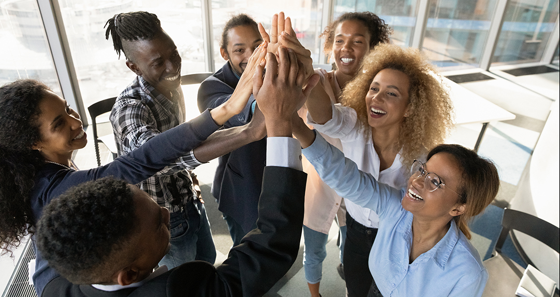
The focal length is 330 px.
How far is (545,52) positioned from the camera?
759cm

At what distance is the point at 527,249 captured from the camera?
9.27 feet

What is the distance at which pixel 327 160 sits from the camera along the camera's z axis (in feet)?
4.26

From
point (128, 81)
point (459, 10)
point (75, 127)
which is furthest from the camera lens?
point (459, 10)

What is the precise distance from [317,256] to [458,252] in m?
1.04

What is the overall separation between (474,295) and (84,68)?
4836 millimetres

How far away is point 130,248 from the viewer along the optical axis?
0.80 meters

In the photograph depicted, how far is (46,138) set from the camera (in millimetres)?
1131

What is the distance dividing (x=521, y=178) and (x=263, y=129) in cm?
331

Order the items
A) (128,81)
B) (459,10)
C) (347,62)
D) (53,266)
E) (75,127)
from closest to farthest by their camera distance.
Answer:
(53,266)
(75,127)
(347,62)
(128,81)
(459,10)

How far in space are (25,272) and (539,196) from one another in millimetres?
3835

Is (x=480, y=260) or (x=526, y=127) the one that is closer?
(x=480, y=260)

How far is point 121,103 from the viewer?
1390 mm

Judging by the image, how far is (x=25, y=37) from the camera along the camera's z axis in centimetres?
356

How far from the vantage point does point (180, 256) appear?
1617 mm

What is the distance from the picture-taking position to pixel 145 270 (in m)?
0.87

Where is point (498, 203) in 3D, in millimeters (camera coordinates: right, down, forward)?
(2333, 585, 3539)

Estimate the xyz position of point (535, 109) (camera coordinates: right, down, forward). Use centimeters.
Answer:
(446, -69, 579)

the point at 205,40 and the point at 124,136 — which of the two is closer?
the point at 124,136

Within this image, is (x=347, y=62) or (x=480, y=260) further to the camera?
(x=347, y=62)

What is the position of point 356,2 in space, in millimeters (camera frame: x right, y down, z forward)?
(1450, -2763, 6258)

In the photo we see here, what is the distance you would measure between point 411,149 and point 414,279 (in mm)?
624

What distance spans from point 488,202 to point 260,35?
1386 millimetres
